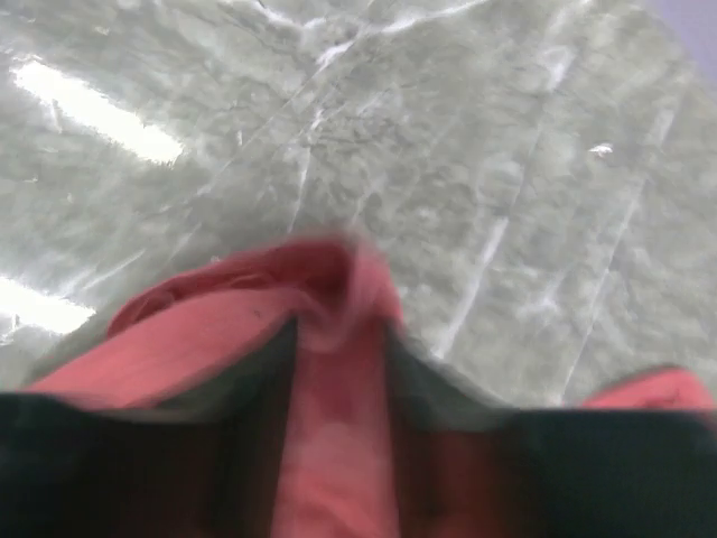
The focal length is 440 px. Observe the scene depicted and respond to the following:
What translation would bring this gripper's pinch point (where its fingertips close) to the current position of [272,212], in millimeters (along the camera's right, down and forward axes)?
(-36, -48, 72)

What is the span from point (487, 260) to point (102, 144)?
0.706 feet

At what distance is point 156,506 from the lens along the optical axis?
0.181ft

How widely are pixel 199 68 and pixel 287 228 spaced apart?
3.26 inches

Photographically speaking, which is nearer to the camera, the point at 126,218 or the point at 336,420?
the point at 126,218

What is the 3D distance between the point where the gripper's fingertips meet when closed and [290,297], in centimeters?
8.3

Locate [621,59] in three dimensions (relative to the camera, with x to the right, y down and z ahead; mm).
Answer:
(169, -136, 277)

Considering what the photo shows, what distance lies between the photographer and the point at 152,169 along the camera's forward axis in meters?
0.20

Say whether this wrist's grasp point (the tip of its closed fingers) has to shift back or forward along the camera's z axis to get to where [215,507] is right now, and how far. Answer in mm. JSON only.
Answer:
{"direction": "back", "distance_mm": 79}

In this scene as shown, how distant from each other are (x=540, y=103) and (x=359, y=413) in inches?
8.26

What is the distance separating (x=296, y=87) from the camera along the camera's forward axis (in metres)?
0.21

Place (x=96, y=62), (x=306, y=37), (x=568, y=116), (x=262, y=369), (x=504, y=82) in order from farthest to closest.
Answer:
(x=568, y=116) → (x=504, y=82) → (x=306, y=37) → (x=96, y=62) → (x=262, y=369)

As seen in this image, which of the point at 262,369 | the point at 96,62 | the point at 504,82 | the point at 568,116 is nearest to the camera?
the point at 262,369

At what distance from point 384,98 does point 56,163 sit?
156 millimetres

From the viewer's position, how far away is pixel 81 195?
0.19 m

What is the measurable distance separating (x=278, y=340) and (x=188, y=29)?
0.15 m

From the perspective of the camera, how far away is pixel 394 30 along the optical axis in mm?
224

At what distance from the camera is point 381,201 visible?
240 millimetres

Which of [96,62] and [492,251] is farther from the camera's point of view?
[492,251]

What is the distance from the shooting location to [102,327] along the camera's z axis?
20.4 centimetres

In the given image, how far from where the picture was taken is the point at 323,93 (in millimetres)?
218

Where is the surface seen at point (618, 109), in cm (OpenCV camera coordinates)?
(17.2, -10.7, 28.5)

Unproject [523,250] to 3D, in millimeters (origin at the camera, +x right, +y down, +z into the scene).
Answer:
(107, -14, 280)

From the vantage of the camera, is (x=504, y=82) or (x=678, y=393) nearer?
(x=504, y=82)

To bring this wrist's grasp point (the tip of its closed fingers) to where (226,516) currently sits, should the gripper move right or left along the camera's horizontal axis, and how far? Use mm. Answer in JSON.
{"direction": "left", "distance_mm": 17}

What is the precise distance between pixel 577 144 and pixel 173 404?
0.29 meters

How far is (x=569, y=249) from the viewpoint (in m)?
0.29
